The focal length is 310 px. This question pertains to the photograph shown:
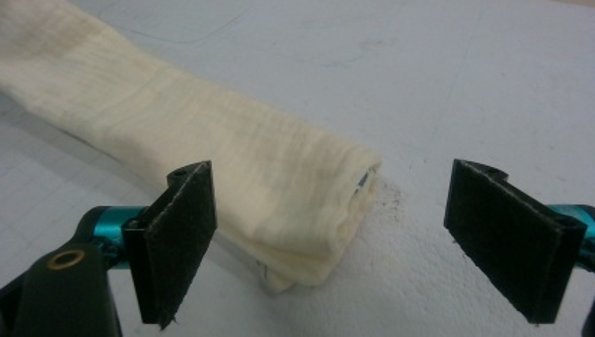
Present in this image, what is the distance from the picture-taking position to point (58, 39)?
22.0cm

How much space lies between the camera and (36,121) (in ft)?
0.70

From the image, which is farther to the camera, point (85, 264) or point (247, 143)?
point (247, 143)

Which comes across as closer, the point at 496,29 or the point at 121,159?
the point at 121,159

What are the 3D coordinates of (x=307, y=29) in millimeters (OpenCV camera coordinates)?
(9, -125, 280)

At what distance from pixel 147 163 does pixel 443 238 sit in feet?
0.49

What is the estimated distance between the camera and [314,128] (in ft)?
0.54

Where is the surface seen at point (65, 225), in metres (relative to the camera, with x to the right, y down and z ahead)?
(-0.120, 0.029, 0.161)

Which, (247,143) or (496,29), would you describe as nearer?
(247,143)

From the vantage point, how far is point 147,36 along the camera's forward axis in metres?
0.28

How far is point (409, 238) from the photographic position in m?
0.15

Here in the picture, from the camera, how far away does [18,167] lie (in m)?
0.19

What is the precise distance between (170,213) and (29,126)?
21.0 centimetres

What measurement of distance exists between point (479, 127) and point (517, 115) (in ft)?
0.10

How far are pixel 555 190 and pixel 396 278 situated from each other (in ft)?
0.34

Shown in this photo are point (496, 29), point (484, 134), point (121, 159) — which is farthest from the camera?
point (496, 29)

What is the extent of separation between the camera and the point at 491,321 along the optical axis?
125 mm

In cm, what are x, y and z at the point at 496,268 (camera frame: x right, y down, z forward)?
(5.0, 2.5, 7.8)

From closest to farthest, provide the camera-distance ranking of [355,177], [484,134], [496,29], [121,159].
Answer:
[355,177], [121,159], [484,134], [496,29]

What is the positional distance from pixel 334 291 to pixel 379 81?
155 millimetres

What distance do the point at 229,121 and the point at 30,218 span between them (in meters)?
0.12

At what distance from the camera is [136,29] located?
0.29 meters

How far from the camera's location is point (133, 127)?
0.552 ft
